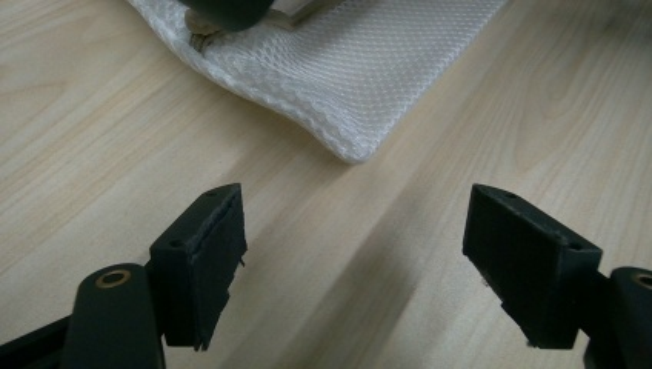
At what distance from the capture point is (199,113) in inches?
5.31

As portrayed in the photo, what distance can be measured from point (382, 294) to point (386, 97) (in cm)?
8.4

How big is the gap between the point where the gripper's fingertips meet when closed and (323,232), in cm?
1.7

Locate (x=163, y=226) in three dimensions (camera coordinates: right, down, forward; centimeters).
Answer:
(-5.6, 1.4, 11.5)

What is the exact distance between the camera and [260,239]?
118 mm

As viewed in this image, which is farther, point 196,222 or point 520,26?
point 520,26

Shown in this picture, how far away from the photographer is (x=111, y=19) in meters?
0.147

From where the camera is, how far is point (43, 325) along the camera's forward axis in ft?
0.323

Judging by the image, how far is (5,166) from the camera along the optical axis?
0.378 ft

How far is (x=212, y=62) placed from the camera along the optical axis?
0.362 feet

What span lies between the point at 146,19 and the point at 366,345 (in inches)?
5.96

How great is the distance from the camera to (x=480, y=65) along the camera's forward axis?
169 millimetres

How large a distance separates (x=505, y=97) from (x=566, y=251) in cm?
12.1

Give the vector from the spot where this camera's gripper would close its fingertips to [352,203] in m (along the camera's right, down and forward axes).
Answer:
(0.001, 0.000, 0.015)

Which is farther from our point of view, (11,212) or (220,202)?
(11,212)

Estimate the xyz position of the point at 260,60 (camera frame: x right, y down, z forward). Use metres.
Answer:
(-0.027, -0.052, 0.139)

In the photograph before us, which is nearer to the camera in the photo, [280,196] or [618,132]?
[280,196]

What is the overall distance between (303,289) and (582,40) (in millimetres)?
209

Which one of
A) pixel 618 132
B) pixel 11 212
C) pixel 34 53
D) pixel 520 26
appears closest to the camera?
pixel 11 212

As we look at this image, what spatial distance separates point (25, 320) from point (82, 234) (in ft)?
0.091

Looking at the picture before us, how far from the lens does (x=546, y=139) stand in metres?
0.156

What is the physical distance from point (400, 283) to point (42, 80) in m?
0.158

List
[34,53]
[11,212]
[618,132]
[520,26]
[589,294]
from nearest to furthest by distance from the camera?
[589,294], [11,212], [34,53], [618,132], [520,26]

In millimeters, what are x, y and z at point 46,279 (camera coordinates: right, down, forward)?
(-87, 29, 103)

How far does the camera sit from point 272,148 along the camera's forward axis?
13.3cm

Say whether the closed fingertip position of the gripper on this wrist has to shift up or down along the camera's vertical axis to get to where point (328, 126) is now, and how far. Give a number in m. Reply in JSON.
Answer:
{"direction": "up", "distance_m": 0.024}

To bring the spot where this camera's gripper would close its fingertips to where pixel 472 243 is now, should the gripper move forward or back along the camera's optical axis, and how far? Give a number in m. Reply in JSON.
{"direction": "back", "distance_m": 0.021}
